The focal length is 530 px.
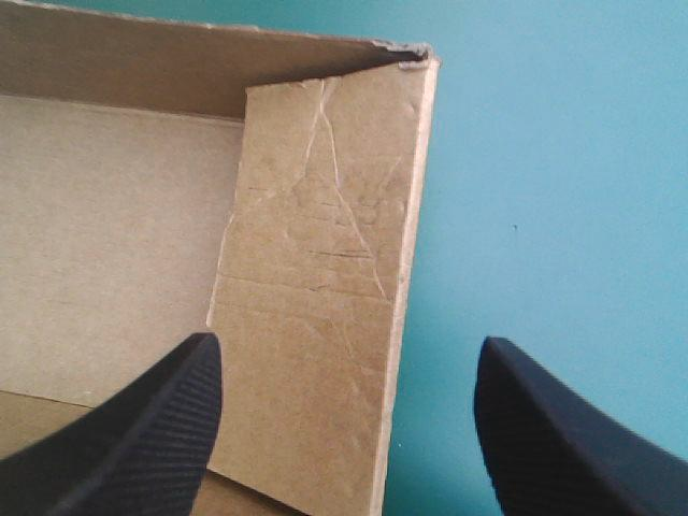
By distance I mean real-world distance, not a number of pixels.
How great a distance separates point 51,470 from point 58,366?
0.276m

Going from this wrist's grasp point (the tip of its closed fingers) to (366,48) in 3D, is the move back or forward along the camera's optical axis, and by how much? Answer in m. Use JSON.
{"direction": "forward", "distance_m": 0.069}

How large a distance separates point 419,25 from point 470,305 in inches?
6.60

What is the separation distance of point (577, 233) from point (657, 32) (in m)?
0.124

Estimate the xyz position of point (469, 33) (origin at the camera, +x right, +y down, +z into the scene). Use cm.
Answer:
(7.4, -11.7, 31.4)

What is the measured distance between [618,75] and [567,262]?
11.1 cm

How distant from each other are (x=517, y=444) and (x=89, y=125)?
315 mm

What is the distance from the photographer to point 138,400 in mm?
88

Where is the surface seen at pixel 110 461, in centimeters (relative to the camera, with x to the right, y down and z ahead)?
(-3.1, 3.0, 7.0)

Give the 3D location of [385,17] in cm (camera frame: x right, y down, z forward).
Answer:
(2.5, -12.9, 32.0)

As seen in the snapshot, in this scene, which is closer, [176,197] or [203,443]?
[203,443]

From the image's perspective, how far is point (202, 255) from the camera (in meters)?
0.313

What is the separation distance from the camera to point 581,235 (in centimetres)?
29.6

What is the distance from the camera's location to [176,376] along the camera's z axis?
96 mm

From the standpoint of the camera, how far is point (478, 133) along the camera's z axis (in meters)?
0.308

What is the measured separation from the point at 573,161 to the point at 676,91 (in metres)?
0.069

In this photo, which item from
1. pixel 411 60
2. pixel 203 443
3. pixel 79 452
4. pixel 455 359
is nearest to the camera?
pixel 79 452

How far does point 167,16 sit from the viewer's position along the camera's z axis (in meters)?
0.335

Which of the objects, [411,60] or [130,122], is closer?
[411,60]

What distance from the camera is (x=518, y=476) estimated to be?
97 mm

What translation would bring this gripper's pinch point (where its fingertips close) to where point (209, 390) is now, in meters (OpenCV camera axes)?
(-0.029, 0.001, -0.012)

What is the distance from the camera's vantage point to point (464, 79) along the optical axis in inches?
12.28

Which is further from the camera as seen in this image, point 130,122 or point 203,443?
point 130,122

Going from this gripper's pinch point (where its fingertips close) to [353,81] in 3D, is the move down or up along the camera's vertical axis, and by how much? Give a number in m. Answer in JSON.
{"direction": "up", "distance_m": 0.092}

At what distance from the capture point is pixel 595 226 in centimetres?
29.6

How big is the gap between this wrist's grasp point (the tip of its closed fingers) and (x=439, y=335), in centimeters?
18.4

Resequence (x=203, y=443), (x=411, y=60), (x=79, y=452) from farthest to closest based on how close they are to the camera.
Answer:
(x=411, y=60)
(x=203, y=443)
(x=79, y=452)
